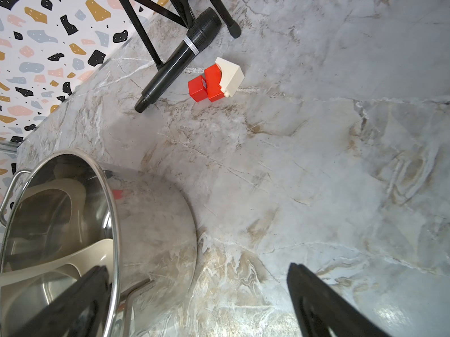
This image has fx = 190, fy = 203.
the pot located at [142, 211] fingertip range = 140 mm
the microphone sideways distance from gripper = right: 2 mm
the microphone forward separation from the jaw tips along the gripper's axis = 347 mm
